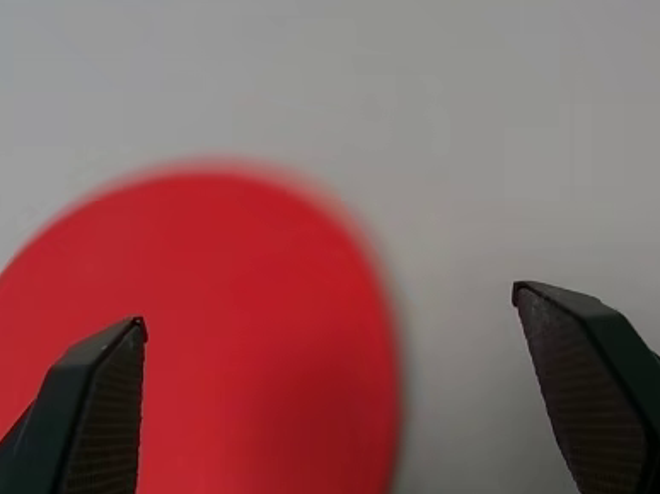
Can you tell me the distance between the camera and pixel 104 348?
10.8 cm

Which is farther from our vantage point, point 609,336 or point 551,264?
point 551,264

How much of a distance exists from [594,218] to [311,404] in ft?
0.384

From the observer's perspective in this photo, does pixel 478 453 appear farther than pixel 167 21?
No

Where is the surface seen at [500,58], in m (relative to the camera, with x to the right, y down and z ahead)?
(0.068, -0.075, 0.272)

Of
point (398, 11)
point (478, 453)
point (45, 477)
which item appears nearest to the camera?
point (45, 477)

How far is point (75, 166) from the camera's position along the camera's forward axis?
0.870 feet

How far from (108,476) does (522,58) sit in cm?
23.1

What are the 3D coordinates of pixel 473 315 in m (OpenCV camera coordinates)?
(0.048, 0.023, 0.224)

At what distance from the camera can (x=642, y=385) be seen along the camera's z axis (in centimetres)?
8.8

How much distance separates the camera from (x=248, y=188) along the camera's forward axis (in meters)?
0.260

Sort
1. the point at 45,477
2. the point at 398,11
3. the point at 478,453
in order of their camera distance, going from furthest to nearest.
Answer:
the point at 398,11 → the point at 478,453 → the point at 45,477

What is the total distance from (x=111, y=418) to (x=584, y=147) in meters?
0.203

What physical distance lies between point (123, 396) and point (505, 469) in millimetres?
134

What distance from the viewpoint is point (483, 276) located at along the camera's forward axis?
229 millimetres

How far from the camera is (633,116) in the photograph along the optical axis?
0.252 m

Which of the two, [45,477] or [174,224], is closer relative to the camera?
[45,477]

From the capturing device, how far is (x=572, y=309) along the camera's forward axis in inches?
4.25

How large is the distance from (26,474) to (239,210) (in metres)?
0.178

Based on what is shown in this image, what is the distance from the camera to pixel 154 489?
21.2cm

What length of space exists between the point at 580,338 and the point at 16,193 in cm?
22.9

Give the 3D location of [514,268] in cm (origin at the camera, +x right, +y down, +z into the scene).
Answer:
(6.3, 0.8, 23.0)

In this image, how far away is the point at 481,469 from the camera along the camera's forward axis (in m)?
0.203
